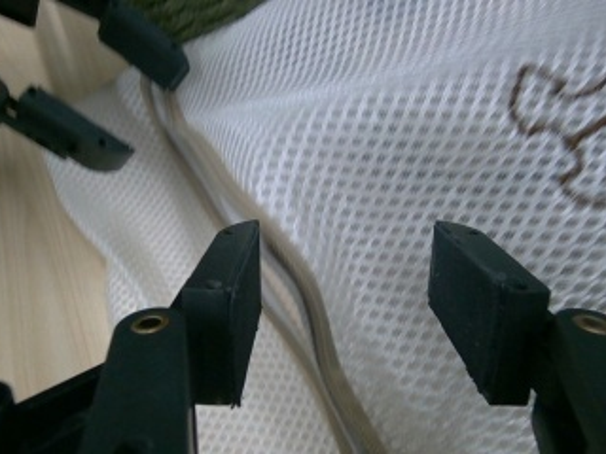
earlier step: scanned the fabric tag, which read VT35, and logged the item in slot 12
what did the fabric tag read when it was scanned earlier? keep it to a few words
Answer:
it read VT35
Pixel <411, 341> further away than pixel <52, 419>? True or false?
Answer:
True
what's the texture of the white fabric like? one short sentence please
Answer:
it has a bumpy, waffle-like grid of small dimples all over.
Where along the depth axis is the spot seen at <290, 265>, counting from the camera? (Unit: inches) Round it. Just the number.
Answer:
7
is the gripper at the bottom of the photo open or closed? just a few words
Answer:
it's open
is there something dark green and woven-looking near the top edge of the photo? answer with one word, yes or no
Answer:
yes
Tell me if pixel <106, 326> is nearer to the camera than 4in. True or false?
Answer:
False
